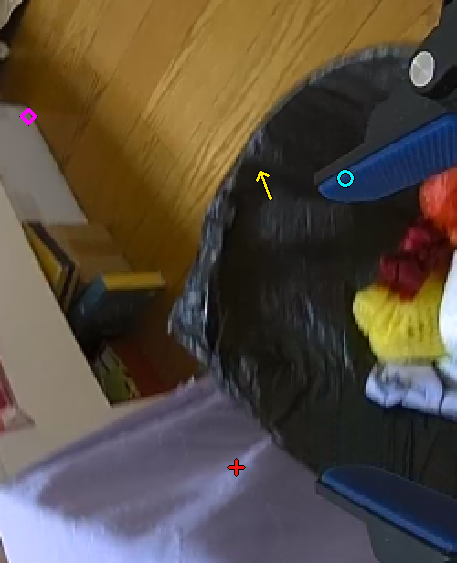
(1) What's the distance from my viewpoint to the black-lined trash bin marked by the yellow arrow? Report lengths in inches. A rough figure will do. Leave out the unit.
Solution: 13
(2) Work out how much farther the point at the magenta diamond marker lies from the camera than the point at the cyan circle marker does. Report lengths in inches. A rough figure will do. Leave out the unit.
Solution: 54
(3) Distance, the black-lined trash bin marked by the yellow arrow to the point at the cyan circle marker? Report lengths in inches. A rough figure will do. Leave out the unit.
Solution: 9
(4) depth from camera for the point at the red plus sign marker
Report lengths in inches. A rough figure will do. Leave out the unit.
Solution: 12
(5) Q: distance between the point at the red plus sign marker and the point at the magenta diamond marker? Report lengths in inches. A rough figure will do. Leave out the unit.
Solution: 59
